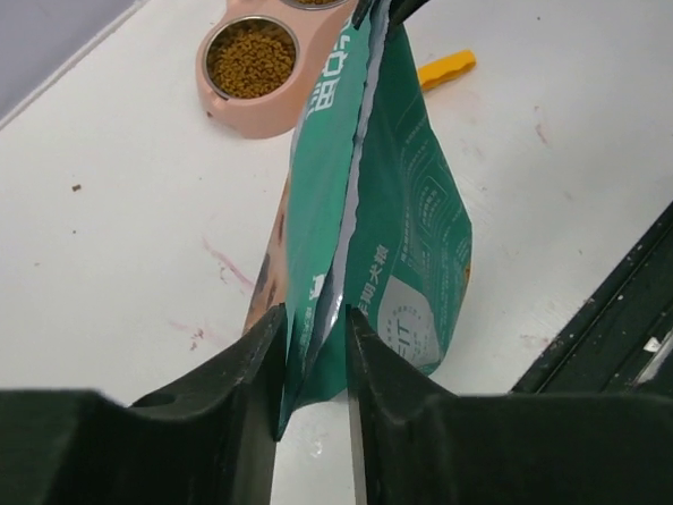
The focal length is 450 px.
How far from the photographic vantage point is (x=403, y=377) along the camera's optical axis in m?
0.09

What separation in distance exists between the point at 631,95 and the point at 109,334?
0.68 m

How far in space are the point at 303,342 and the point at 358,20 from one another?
0.13 m

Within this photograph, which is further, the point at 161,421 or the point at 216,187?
the point at 216,187

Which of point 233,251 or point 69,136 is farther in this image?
point 69,136

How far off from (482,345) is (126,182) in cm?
47.5

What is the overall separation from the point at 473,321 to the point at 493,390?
7.3 cm

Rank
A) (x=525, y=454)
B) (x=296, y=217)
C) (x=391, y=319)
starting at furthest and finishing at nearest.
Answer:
(x=391, y=319)
(x=296, y=217)
(x=525, y=454)

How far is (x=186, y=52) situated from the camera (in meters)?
0.61

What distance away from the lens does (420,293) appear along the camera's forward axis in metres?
0.23

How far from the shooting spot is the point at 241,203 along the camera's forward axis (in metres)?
0.54

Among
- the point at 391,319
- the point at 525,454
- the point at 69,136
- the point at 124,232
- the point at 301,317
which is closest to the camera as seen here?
the point at 525,454

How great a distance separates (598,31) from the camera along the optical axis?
1.831 ft

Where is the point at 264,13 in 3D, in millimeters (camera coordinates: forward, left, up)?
(553, 89, 297)

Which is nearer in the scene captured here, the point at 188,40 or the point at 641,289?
the point at 641,289

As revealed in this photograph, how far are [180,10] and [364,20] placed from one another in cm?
57.2

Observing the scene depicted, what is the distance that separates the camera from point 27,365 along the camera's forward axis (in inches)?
20.19

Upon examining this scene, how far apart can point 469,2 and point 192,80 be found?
38.4 centimetres

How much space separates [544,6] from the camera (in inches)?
22.69

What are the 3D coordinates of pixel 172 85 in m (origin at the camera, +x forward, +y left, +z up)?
(0.601, 0.222, 0.225)

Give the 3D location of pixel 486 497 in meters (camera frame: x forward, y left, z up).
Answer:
(0.029, -0.010, -0.016)

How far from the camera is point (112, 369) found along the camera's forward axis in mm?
502

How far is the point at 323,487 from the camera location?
0.45m
